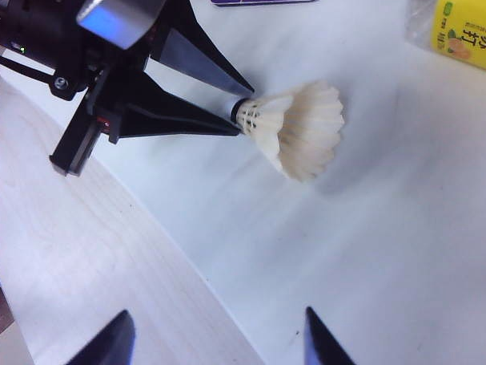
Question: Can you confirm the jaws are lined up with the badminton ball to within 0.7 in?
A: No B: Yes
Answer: A

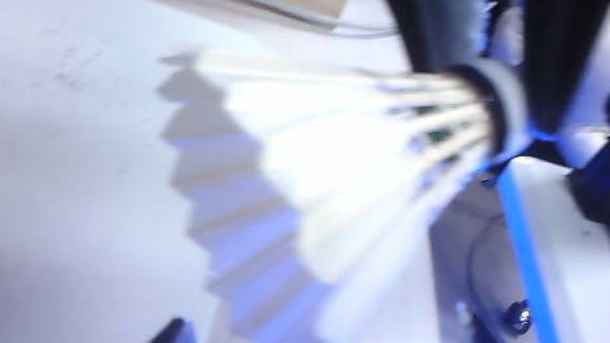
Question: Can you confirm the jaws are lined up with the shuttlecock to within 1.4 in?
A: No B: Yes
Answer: B

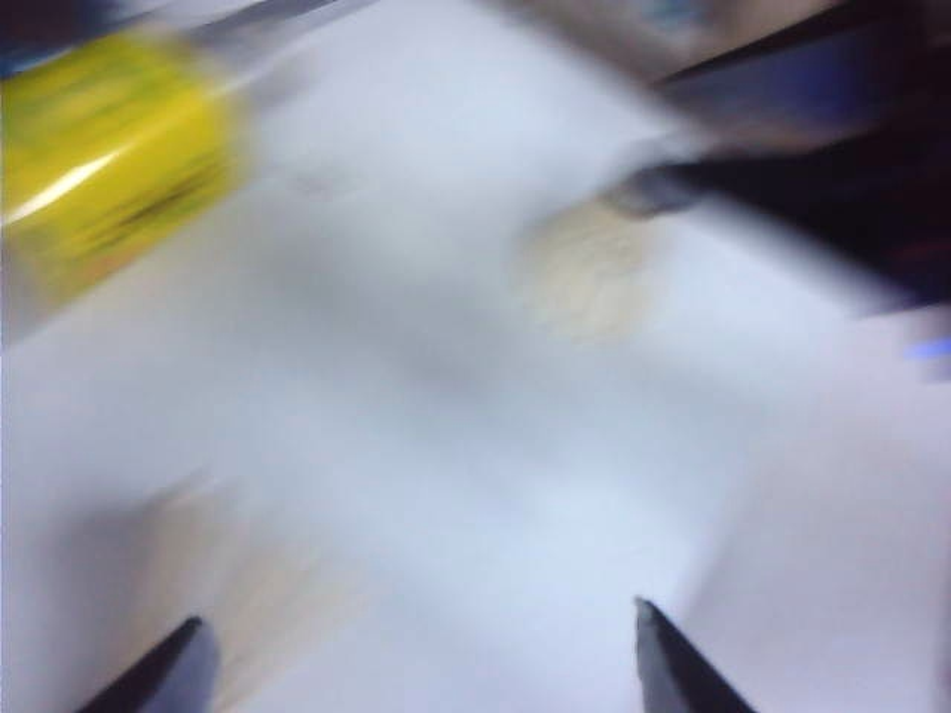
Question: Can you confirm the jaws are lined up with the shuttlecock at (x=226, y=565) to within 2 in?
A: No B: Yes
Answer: A

